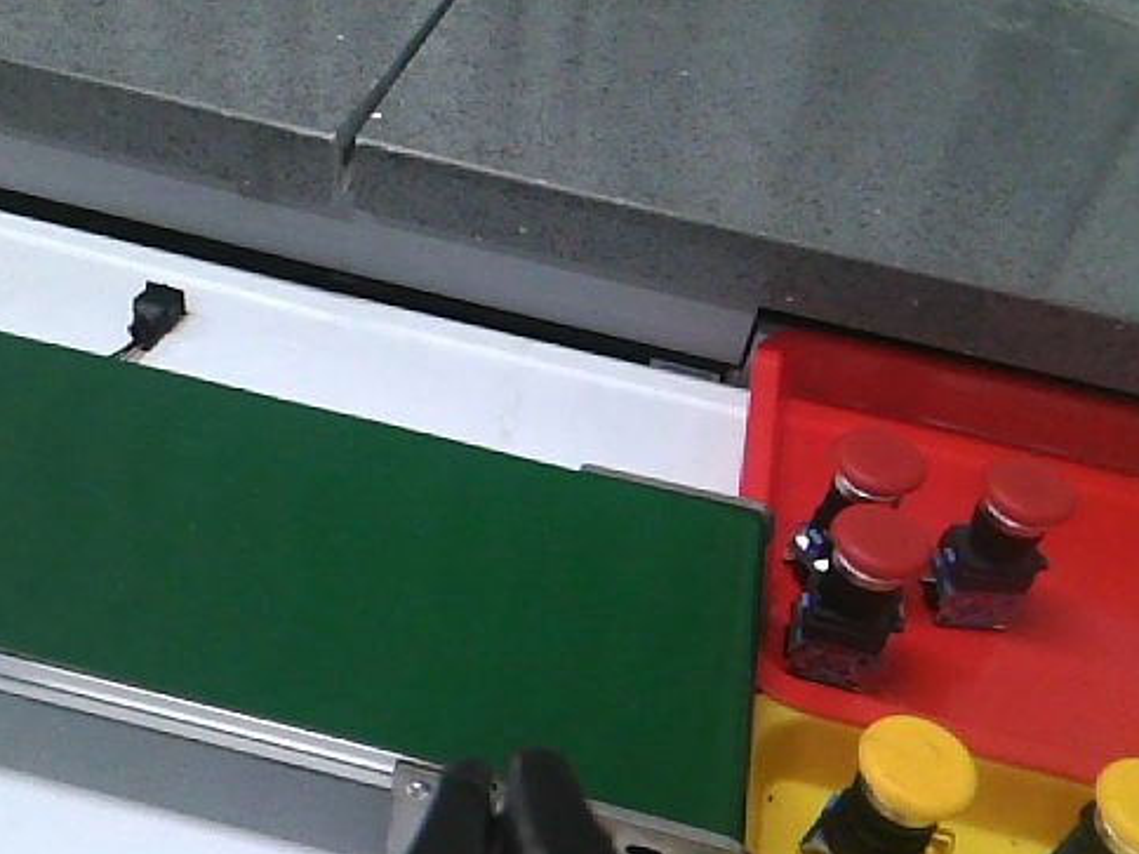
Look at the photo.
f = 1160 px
Input: What sign is the red tray at (1128, 657)'s horizontal offset from centre if leftward counts as positive, positive or negative?
Output: Negative
Input: Is the strip of image to the left of the red button at (883, 464) wider than the strip to its right?
Output: Yes
Input: Pushing it toward the image centre, which direction does the red tray at (1128, 657) go: left or right?
Output: Left
